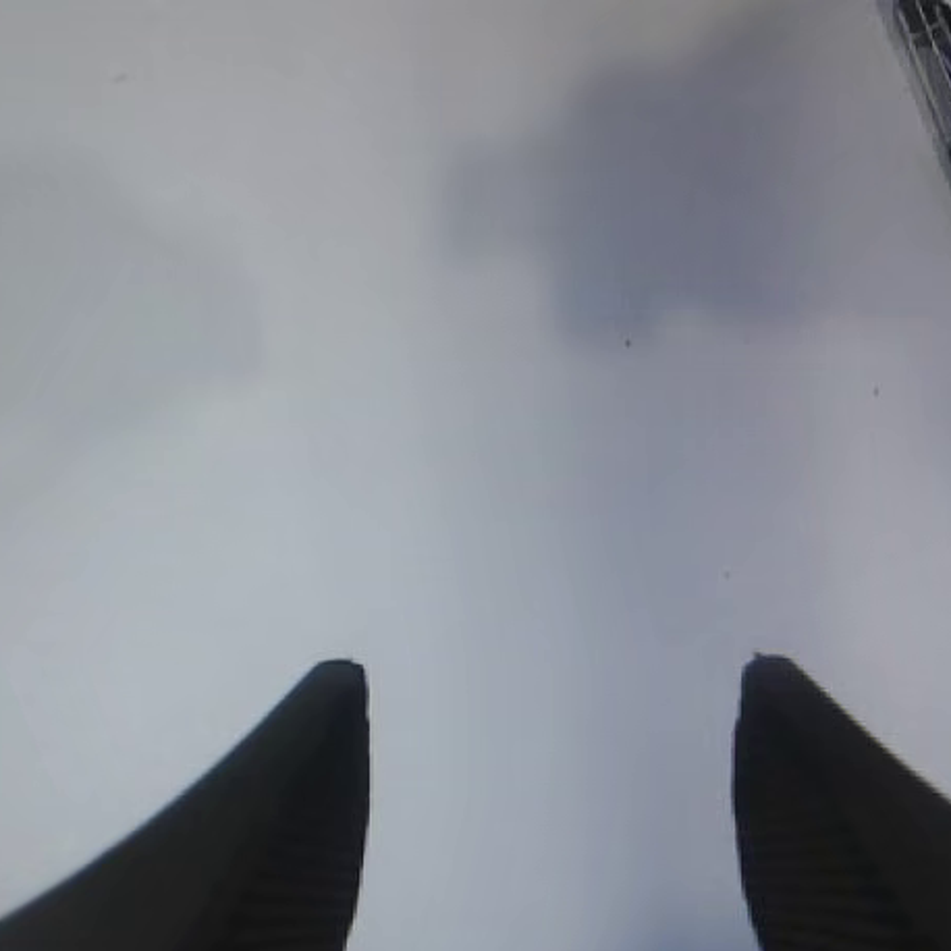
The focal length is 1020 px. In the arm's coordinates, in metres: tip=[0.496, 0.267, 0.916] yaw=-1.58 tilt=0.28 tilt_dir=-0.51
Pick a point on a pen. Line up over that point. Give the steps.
Pen: at (941, 61)
Where the gripper would land: (471, 520)
Error right in the image ≈ 0.117 m
Error up in the image ≈ 0.114 m
Image right, in the arm's axes = (cos(yaw), sin(yaw)) = (cos(-1.58), sin(-1.58)) = (-0.009, -1.000)
Image up, in the arm's axes = (-sin(yaw), cos(yaw)) = (1.000, -0.009)
Move = error right * image right + error up * image up = 0.117 * (-0.009, -1.000) + 0.114 * (1.000, -0.009) = (0.113, -0.118) m
New position = tip + move = (0.496, 0.267) + (0.113, -0.118) = (0.609, 0.149) m
Distance to move = sqrt(0.113^2 + (-0.118)^2) = 0.163 m
Lined up already (within 0.02 m)? 0.163 >= 0.02, so no
